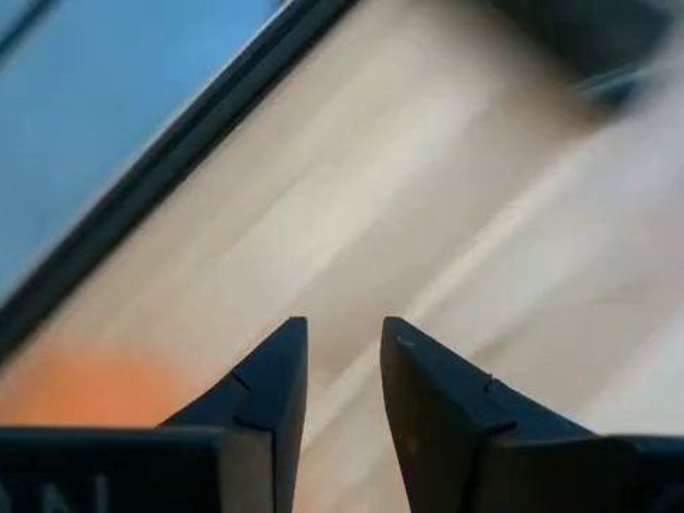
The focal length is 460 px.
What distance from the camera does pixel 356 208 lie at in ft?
0.869

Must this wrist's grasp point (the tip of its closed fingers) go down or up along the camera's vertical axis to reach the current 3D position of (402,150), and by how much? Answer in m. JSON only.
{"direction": "up", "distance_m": 0.081}

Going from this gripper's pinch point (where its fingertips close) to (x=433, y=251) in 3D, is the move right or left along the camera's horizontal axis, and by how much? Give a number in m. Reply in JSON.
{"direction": "right", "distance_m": 0.048}

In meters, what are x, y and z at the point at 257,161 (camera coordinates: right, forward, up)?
(-0.052, 0.277, 0.057)

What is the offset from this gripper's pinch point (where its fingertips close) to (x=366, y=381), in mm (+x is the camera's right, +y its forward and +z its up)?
(12, 136, -46)

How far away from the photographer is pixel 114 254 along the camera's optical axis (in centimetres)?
27.4

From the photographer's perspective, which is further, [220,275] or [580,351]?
[220,275]

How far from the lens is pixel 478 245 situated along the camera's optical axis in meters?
0.254

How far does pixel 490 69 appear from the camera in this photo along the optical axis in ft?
0.896

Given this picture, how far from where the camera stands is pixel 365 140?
0.895 ft

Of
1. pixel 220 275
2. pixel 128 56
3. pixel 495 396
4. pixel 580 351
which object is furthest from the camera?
pixel 128 56

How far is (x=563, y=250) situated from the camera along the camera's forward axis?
249mm

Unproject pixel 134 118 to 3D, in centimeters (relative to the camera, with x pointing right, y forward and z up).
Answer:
(-58.8, 126.2, 39.0)

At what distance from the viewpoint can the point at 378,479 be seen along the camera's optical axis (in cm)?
23.6

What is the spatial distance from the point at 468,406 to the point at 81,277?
271mm

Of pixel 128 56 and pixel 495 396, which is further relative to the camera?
pixel 128 56

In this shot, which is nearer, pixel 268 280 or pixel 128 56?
pixel 268 280

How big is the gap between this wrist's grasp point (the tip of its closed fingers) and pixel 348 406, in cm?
14.7

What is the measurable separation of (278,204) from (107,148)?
120.0 centimetres

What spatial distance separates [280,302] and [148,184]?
107 millimetres

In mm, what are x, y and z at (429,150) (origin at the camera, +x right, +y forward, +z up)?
(49, 268, 60)

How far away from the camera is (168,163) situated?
0.270m

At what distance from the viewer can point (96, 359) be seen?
0.263 m

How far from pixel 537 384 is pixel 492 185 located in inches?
4.18

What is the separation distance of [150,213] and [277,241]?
0.084 meters

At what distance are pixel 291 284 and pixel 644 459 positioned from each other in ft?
0.754

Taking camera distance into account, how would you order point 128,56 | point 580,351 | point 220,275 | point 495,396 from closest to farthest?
point 495,396
point 580,351
point 220,275
point 128,56
